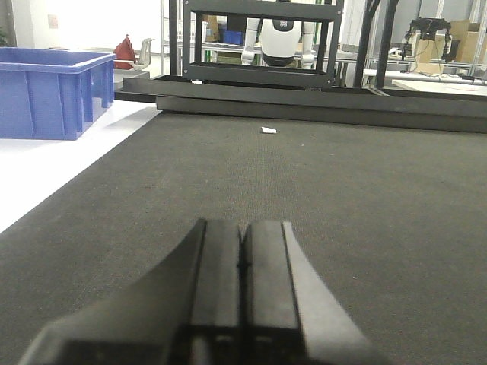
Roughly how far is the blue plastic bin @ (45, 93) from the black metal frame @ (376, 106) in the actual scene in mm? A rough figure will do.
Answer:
780
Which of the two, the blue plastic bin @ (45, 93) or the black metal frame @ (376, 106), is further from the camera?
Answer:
black metal frame
